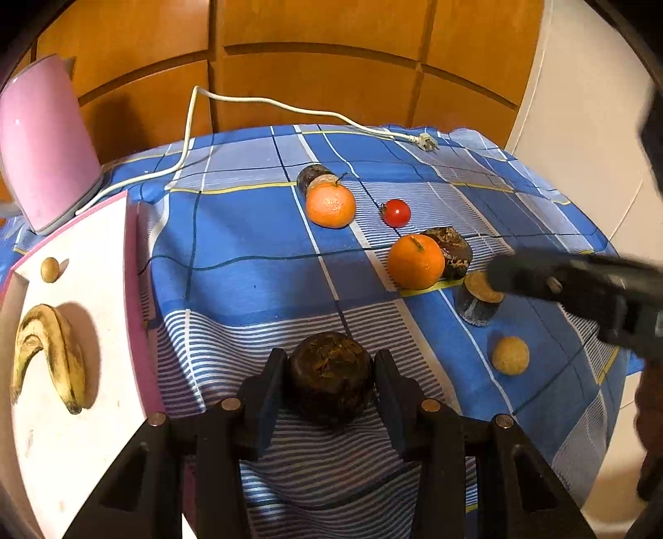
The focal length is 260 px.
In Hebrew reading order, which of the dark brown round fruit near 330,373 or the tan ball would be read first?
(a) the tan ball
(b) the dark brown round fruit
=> (a) the tan ball
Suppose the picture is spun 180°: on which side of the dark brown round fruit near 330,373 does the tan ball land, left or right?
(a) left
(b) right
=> (a) left
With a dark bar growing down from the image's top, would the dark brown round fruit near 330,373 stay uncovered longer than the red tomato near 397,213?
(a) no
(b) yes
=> (b) yes
